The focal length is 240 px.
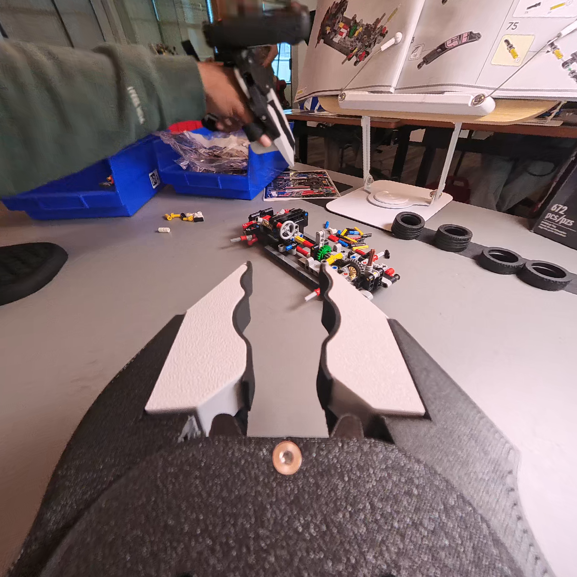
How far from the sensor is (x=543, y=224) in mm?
357

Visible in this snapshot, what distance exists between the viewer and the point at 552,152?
3.635 feet

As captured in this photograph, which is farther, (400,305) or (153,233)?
(153,233)

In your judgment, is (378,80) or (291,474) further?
(378,80)

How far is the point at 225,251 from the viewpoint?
1.168 feet

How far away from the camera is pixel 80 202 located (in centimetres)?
41.8

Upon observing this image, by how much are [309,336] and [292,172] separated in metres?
0.54

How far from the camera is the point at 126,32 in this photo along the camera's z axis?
16.245 ft

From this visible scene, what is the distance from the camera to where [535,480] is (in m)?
0.15

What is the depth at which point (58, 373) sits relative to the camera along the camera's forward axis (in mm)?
210

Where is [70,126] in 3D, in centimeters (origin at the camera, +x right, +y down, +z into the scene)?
(-23.1, -17.1, 25.6)

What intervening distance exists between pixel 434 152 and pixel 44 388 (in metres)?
2.12

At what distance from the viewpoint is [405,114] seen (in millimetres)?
349

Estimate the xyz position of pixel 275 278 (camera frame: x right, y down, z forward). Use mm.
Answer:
(-16, -13, 304)

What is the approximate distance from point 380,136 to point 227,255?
1805 mm

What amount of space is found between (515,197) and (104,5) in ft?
25.30

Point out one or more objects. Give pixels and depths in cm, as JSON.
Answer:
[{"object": "grey table", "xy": [125, 297], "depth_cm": 28.4}]

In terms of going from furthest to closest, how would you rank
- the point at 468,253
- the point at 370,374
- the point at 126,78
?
1. the point at 468,253
2. the point at 126,78
3. the point at 370,374
